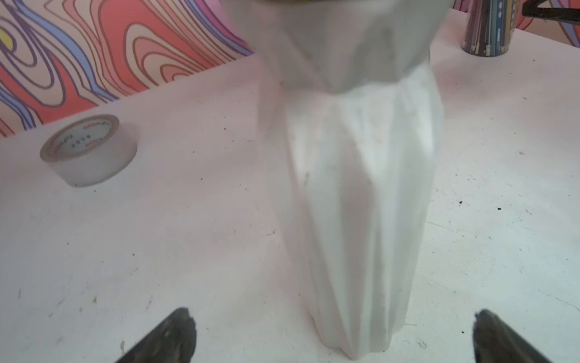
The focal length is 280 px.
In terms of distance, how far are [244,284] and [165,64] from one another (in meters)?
0.513

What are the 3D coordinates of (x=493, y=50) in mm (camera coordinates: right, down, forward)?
(373, -224, 458)

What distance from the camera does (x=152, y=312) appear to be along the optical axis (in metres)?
0.286

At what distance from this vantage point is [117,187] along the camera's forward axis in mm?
416

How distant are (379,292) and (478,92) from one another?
41.9 cm

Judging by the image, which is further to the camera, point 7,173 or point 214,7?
point 214,7

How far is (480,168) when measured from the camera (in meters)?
0.316

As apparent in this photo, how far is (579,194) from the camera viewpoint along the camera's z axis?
0.876 ft

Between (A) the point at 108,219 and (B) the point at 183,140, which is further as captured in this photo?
(B) the point at 183,140

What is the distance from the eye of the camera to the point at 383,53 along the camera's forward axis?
0.071 metres

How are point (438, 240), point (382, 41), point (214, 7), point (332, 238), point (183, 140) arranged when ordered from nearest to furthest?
point (382, 41)
point (332, 238)
point (438, 240)
point (183, 140)
point (214, 7)

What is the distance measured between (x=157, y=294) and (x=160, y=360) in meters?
0.230

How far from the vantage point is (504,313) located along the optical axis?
0.217 meters

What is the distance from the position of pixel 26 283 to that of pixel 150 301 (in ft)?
0.480

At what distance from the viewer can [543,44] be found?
47.1 centimetres

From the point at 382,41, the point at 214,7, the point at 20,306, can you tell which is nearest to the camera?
the point at 382,41

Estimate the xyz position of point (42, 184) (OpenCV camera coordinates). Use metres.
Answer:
(-0.343, 0.001, 0.452)

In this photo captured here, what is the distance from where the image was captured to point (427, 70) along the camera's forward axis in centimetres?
8.7

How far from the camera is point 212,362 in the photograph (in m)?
0.247

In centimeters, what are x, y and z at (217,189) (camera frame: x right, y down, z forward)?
(-8.8, 0.8, 37.6)

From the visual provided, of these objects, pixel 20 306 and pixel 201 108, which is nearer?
pixel 20 306

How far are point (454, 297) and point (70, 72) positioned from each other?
0.698 meters

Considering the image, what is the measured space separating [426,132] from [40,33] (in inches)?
26.45
